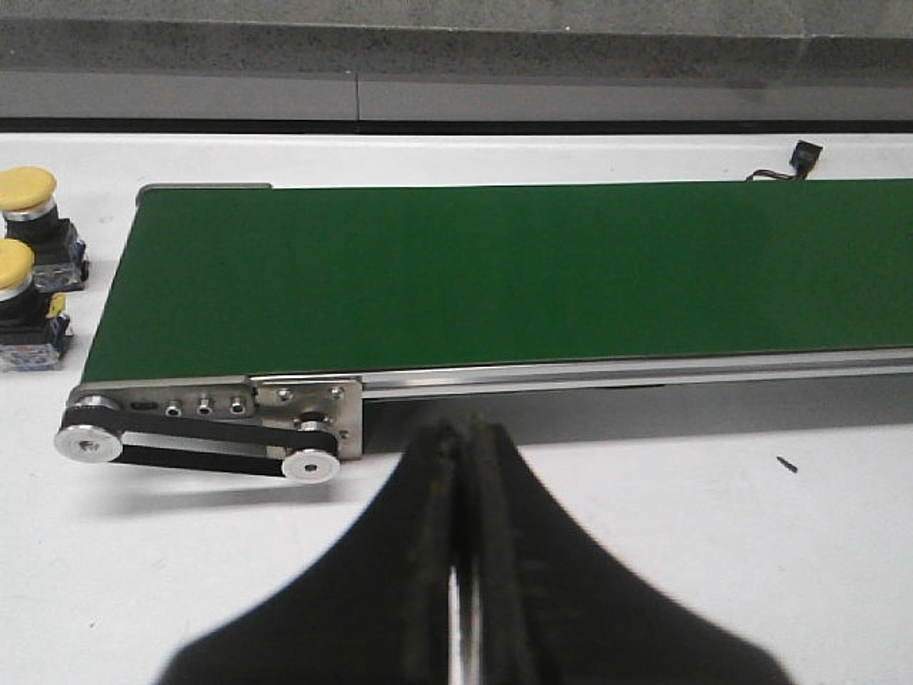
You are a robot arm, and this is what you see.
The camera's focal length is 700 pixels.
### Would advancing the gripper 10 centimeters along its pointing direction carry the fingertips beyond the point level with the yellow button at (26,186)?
no

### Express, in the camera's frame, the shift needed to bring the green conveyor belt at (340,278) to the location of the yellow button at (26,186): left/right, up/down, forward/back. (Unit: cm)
left 18.8 centimeters, up 5.5 centimeters, forward 2.8 centimeters

